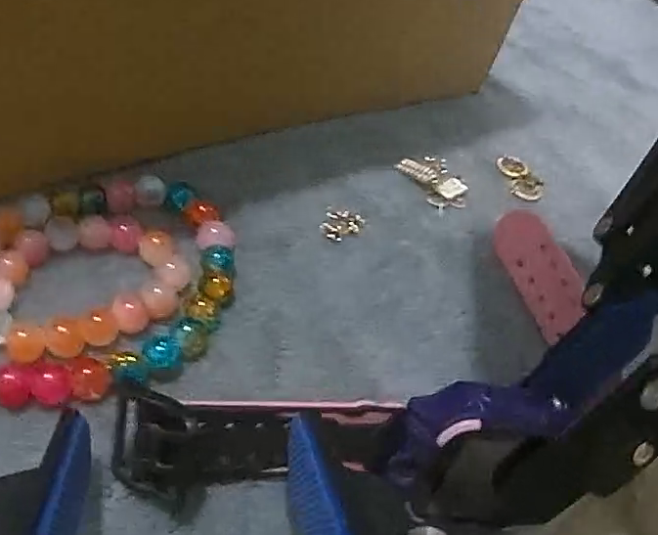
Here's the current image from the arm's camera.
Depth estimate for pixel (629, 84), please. 374 mm
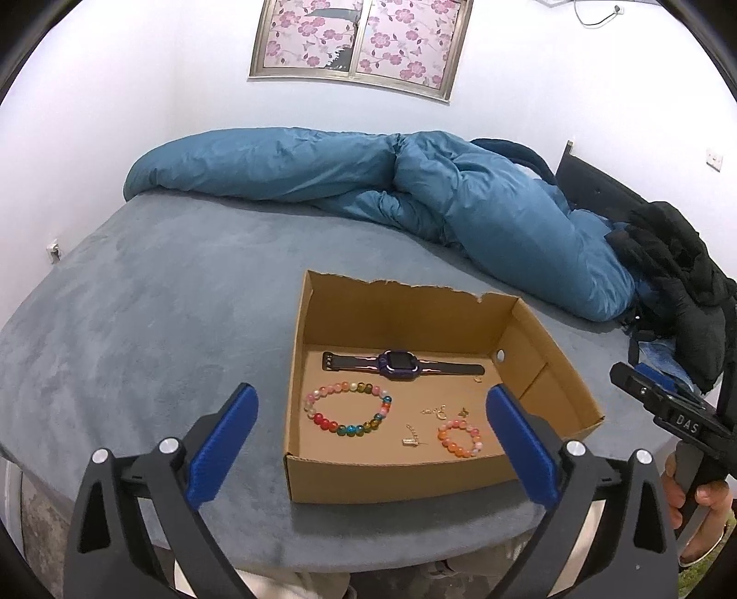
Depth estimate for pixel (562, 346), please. 487 mm
